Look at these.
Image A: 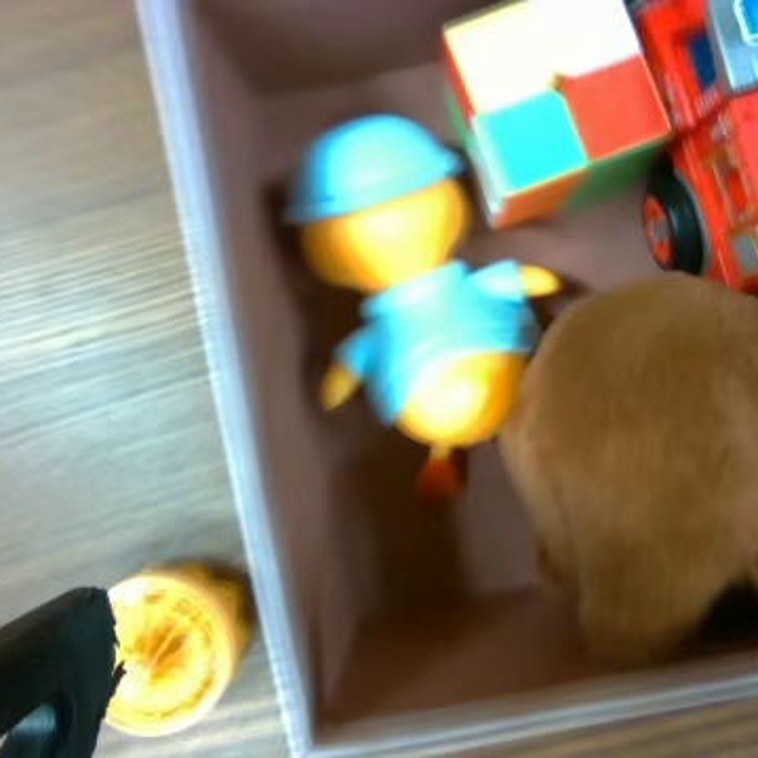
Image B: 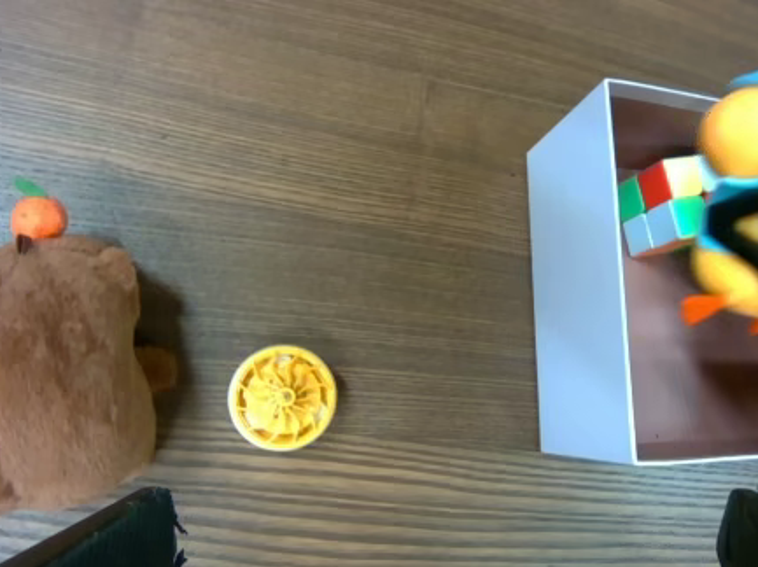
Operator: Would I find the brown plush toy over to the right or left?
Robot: left
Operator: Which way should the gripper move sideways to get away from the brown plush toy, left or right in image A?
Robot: left
